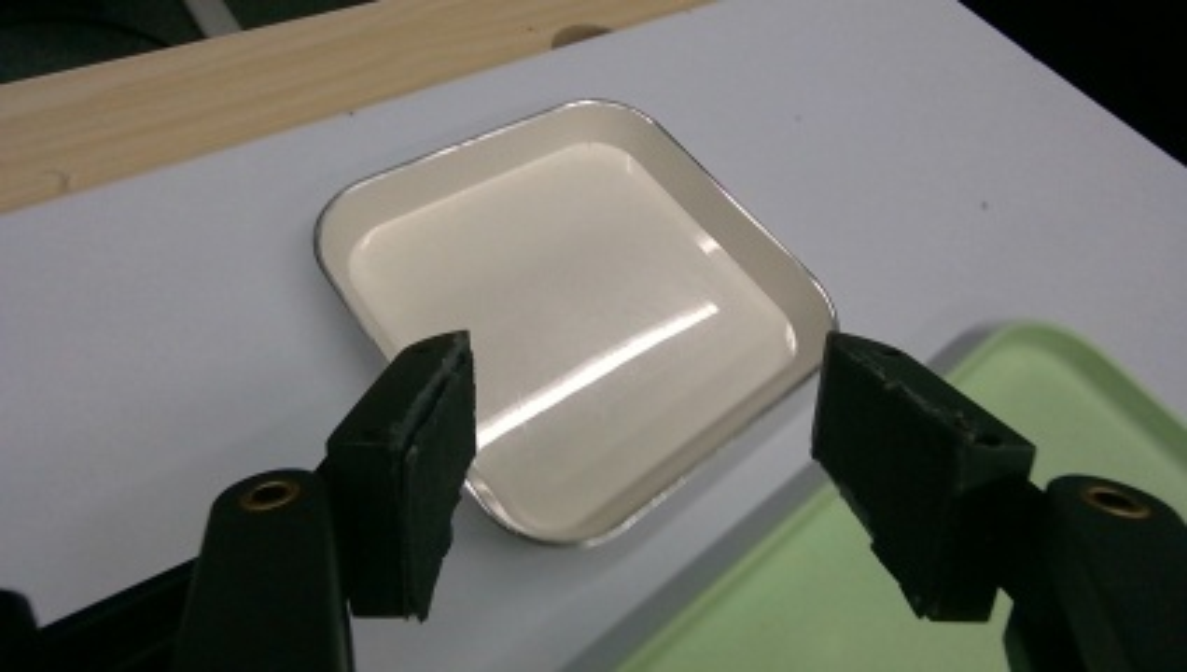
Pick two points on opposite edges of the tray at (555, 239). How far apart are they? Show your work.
Physical span ≈ 15.3 cm
Opposite edges: (446, 152), (702, 457)
Span in pixels = √((702 − 446)² + (457 − 152)²) = 398 px
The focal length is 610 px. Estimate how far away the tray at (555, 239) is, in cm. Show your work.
Distance = focal length × physical span ÷ span in pixels = 610 × 15.3 ÷ 398 = 23.4 cm
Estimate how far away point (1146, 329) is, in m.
0.282
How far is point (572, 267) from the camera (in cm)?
24.1
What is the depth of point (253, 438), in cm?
18.7
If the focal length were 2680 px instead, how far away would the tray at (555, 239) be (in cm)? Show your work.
Distance = focal length × physical span ÷ span in pixels = 2680 × 15.3 ÷ 398 = 103.0 cm
